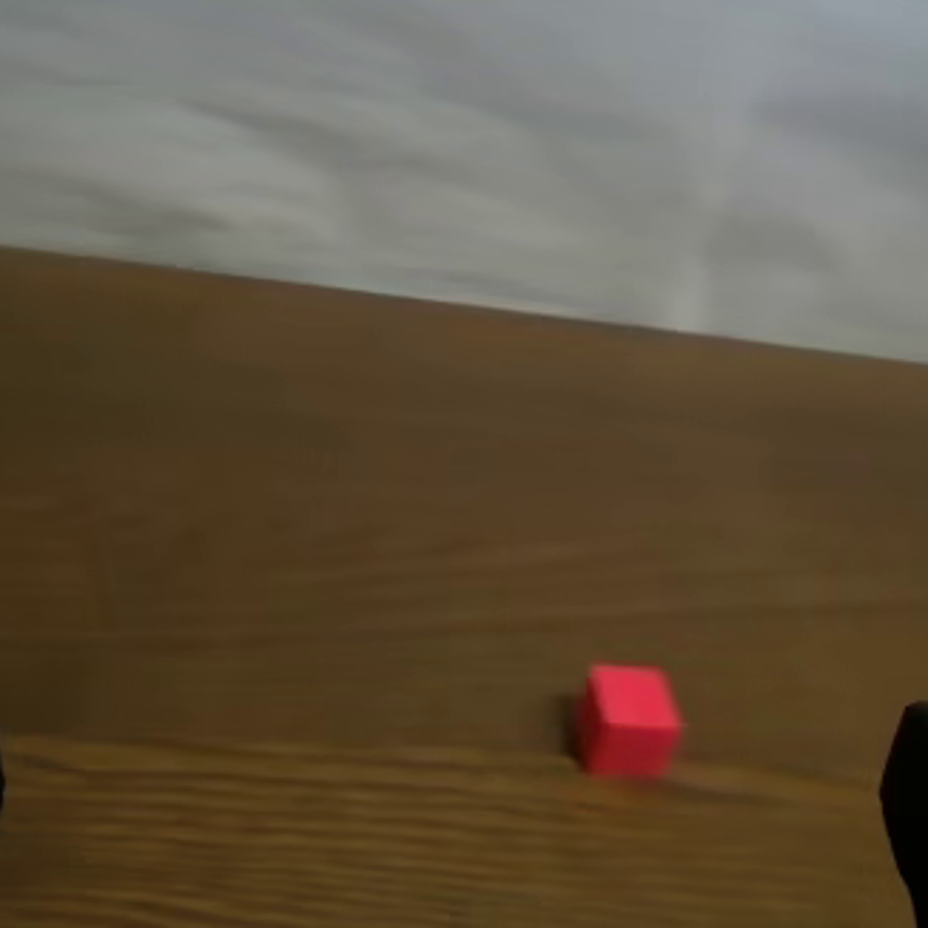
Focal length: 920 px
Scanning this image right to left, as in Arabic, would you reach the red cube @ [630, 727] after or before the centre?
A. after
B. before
B

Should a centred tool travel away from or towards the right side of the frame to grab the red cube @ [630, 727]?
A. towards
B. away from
A

